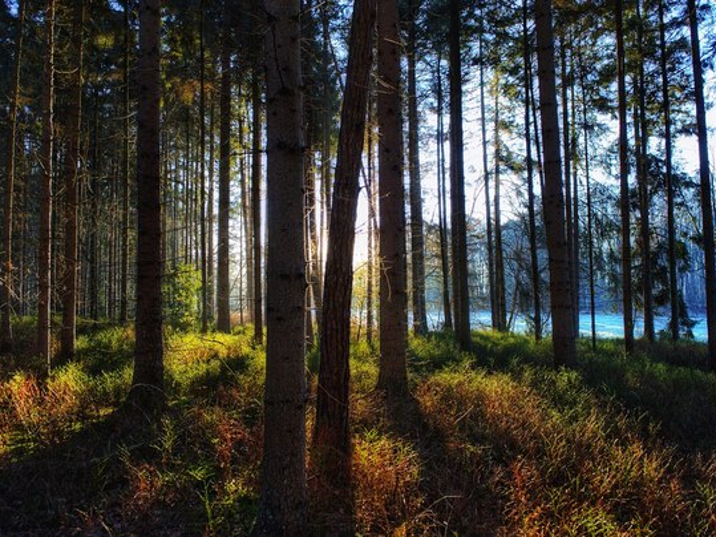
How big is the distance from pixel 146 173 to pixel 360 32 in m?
3.30

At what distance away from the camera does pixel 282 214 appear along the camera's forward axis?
277 centimetres

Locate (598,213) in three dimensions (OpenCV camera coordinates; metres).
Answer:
(9.53, -2.19, 18.42)

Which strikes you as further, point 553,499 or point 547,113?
point 547,113

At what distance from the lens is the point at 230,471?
3.79m

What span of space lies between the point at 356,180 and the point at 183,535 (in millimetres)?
2916

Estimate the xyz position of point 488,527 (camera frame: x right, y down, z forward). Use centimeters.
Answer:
(93, 185, 329)

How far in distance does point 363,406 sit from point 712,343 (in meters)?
9.07

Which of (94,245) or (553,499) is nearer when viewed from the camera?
(553,499)

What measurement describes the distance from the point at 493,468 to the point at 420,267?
14.5 meters

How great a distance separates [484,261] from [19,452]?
22.9 metres

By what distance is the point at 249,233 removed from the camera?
22575 millimetres

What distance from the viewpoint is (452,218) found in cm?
1311

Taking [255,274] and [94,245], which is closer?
[255,274]

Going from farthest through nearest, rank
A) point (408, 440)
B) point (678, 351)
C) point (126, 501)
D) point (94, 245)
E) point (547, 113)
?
point (94, 245) > point (678, 351) > point (547, 113) > point (408, 440) > point (126, 501)

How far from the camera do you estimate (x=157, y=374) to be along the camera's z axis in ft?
17.9

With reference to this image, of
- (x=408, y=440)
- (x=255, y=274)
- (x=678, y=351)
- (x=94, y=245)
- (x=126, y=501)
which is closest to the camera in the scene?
(x=126, y=501)

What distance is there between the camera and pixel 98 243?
22909mm

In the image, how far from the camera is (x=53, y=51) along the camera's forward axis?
7.31 metres

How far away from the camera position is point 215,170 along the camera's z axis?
1742 centimetres

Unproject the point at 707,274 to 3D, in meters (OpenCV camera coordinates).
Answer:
(7.54, 0.13, 10.09)

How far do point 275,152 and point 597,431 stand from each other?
447 centimetres

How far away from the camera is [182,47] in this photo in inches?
473
